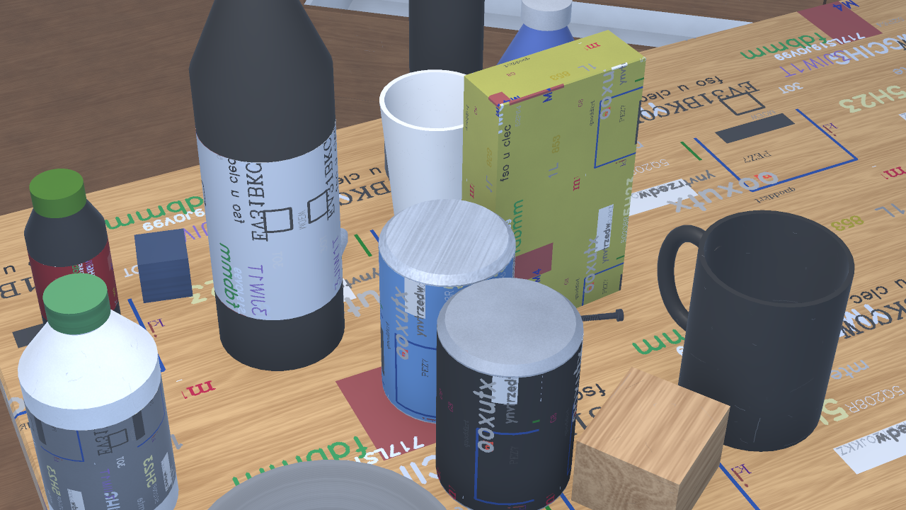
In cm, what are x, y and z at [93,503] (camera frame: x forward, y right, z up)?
(74.5, -18.2, -12.6)

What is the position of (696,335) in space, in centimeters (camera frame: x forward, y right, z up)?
(80.8, 13.3, -4.4)

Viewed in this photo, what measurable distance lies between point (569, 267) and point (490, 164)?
107 millimetres

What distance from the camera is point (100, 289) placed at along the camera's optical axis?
70.5cm

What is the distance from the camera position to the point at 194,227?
976 mm

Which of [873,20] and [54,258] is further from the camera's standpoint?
[873,20]

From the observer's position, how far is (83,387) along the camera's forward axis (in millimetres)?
703

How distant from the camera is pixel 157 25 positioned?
9.370ft

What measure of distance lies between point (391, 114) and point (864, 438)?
1.117 feet

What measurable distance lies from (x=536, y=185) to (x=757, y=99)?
33.6cm

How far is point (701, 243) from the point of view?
2.617 ft

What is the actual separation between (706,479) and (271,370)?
260 millimetres

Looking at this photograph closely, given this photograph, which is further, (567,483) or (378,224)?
(378,224)

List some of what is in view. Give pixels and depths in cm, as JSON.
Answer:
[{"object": "can", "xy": [507, 394], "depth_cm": 72.3}, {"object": "box", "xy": [558, 159], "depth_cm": 83.1}]

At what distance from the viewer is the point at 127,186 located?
1011 mm

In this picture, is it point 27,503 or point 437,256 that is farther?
point 27,503

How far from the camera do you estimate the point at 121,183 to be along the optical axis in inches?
96.60

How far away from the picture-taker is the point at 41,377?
707 mm
